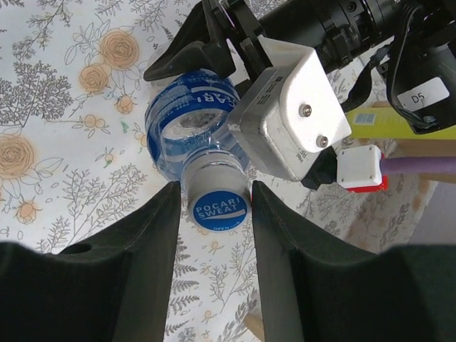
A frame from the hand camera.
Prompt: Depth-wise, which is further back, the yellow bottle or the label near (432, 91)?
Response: The yellow bottle

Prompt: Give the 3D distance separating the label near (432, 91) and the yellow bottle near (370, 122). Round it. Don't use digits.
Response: Twenty-nine centimetres

